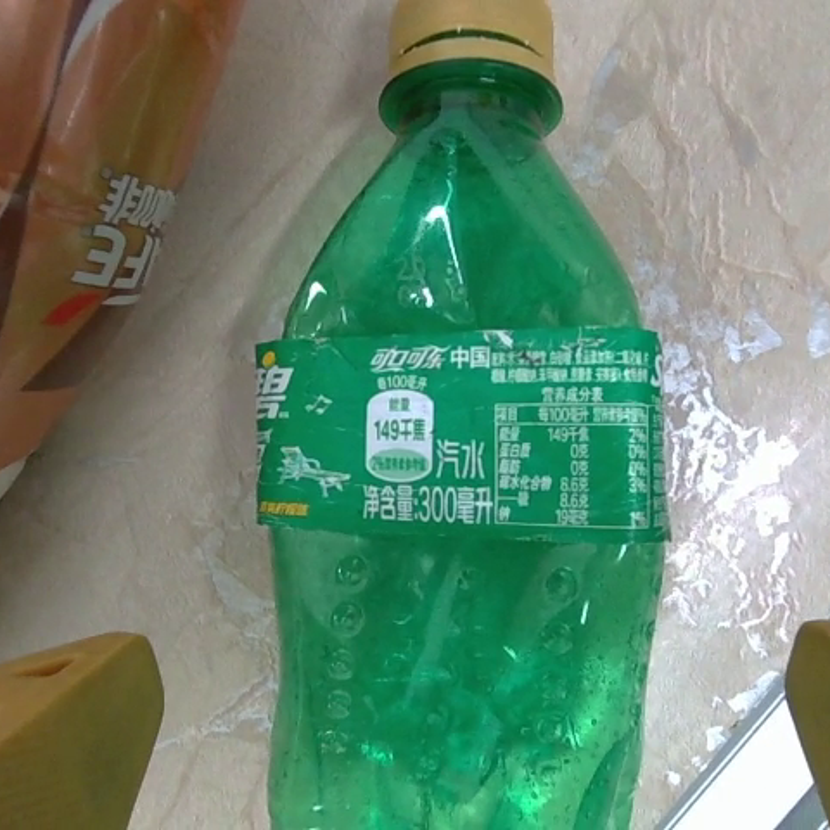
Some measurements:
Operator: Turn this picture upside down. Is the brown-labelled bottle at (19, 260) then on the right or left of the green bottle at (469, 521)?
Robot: right
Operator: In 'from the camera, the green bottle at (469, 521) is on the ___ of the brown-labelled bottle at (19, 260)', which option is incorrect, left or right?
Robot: left
